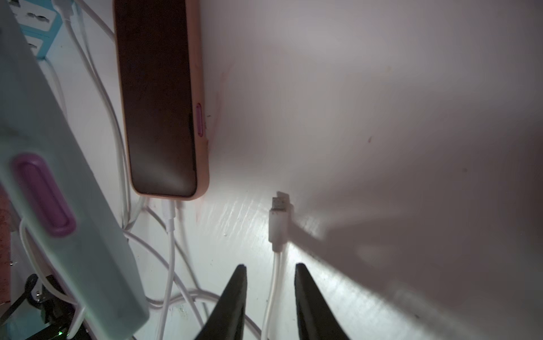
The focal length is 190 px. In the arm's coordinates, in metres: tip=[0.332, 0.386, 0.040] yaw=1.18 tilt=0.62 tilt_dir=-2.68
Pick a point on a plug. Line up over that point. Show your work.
Plug: pixel (279, 227)
Where the gripper would land: (287, 255)
Gap right in the image ≈ -0.003 m
Gap up in the image ≈ 0.017 m
Image right, in the arm's axes = (cos(yaw), sin(yaw)) = (cos(1.18), sin(1.18)) = (0.381, 0.925)
Image up, in the arm's axes = (-sin(yaw), cos(yaw)) = (-0.925, 0.381)
Move = gap right × image right + gap up × image up = -0.003 × (0.381, 0.925) + 0.017 × (-0.925, 0.381) = (-0.017, 0.004) m
Target = tip + move = (0.332, 0.386) + (-0.017, 0.004) = (0.315, 0.390) m
Length of the move = √((-0.017)² + 0.004²) = 0.017 m
Lined up to begin with (within 0.02 m)? 0.017 < 0.02, so yes
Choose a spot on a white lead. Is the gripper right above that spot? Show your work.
White lead: pixel (168, 224)
Where the gripper would land: (287, 255)
Gap right in the image ≈ -0.101 m
Gap up in the image ≈ 0.003 m
Image right, in the arm's axes = (cos(yaw), sin(yaw)) = (cos(1.18), sin(1.18)) = (0.381, 0.925)
Image up, in the arm's axes = (-sin(yaw), cos(yaw)) = (-0.925, 0.381)
Move = gap right × image right + gap up × image up = -0.101 × (0.381, 0.925) + 0.003 × (-0.925, 0.381) = (-0.041, -0.092) m
Target = tip + move = (0.332, 0.386) + (-0.041, -0.092) = (0.291, 0.294) m
Length of the move = √((-0.041)² + (-0.092)²) = 0.101 m
Lined up (within 0.02 m)? 0.101 ≥ 0.02, so no
